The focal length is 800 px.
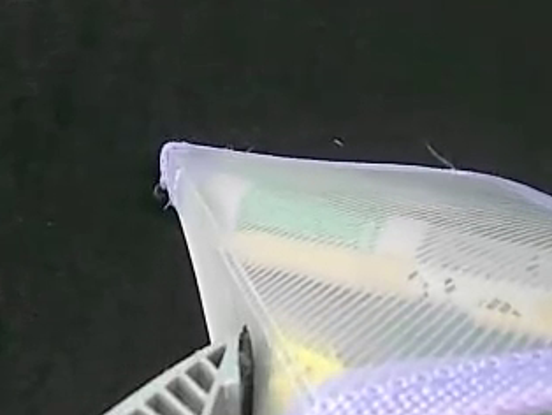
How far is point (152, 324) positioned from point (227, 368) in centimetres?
15.9

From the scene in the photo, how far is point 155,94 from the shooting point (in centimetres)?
30.2

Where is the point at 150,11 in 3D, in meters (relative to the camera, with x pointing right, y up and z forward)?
(-0.047, 0.074, 0.309)

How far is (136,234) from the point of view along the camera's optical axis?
0.29 m

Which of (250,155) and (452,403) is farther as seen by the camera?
(250,155)

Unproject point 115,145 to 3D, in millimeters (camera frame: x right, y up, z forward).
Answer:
(-58, 23, 296)

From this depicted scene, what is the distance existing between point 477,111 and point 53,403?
189 millimetres

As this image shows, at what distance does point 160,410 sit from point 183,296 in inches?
6.71

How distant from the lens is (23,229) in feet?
0.94

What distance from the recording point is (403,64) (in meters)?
0.31

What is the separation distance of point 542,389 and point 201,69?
22.5 centimetres

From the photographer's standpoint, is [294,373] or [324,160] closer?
[294,373]

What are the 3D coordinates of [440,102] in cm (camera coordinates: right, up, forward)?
(6.5, 4.1, 31.2)

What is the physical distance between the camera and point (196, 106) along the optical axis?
302mm

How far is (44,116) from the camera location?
0.29 metres

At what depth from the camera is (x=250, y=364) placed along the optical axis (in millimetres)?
129

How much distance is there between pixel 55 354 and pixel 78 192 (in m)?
0.06

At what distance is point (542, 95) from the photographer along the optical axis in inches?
12.47

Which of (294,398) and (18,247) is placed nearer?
(294,398)

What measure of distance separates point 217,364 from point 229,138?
0.18 metres

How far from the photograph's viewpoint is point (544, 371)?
0.10m
